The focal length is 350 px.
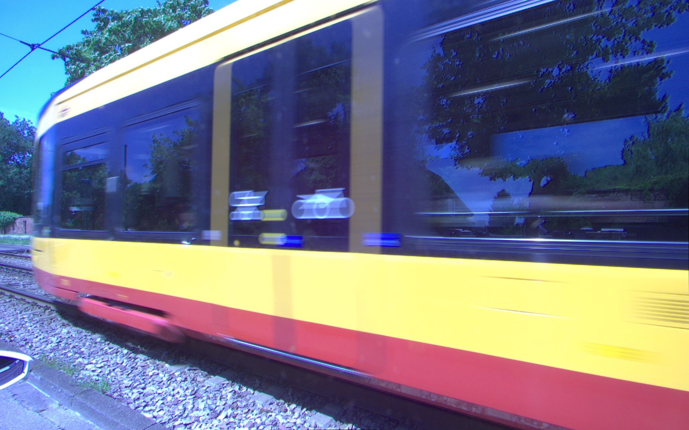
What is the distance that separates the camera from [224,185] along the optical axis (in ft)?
9.81

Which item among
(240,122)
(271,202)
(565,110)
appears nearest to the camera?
(271,202)

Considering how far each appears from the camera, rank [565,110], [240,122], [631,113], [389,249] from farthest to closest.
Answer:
[631,113], [565,110], [240,122], [389,249]

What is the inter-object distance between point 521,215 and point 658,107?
274cm

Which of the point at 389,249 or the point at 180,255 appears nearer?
the point at 389,249

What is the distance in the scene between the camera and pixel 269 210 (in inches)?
107

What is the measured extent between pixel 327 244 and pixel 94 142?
3770mm

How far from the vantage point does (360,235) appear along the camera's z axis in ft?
7.62

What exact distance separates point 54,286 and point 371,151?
17.9ft

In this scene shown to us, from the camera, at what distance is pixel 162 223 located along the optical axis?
358 cm

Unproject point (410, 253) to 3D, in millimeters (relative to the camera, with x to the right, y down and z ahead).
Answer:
(390, 186, 2101)

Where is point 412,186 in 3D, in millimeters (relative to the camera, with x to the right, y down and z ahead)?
(462, -228, 2408)

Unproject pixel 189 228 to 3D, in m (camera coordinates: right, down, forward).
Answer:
(-1.44, 0.06, 3.27)

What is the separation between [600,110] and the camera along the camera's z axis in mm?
3560

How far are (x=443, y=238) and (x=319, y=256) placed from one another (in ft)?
2.87

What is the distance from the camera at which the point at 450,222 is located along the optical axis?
87.0 inches

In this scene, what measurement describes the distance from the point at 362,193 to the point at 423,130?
2.63 meters

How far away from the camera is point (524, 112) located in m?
1.71

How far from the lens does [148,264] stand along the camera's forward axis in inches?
146

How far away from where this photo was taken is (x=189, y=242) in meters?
3.28

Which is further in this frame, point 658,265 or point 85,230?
point 85,230

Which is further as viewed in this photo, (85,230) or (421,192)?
(85,230)

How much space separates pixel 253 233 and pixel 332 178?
2.81ft
